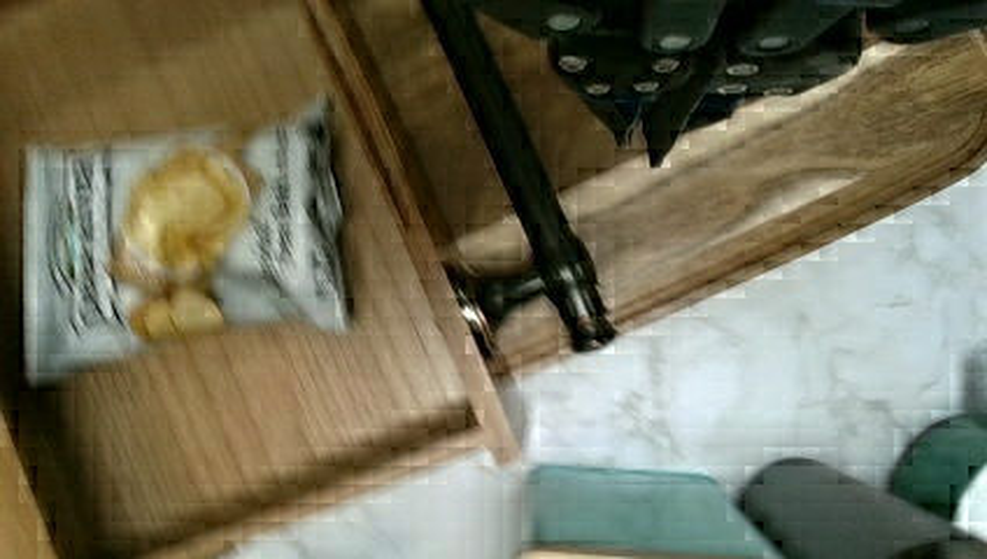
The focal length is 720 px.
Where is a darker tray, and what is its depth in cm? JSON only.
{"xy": [790, 175], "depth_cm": 40.9}
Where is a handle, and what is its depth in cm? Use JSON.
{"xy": [524, 175], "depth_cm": 34.9}
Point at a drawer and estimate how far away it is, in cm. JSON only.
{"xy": [254, 408], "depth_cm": 40.7}
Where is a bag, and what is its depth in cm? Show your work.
Pixel: (185, 250)
Edges: (25, 267), (339, 216)
Span in pixels = sqrt((339 - 25)**2 + (267 - 216)**2) = 318 px
Actual span ~ 17.4 cm
Distance = focal length * actual span / span in pixels = 720 * 17.4 / 318 = 39.4 cm
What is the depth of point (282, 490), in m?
0.395
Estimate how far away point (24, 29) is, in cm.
42.7
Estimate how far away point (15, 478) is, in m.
0.320
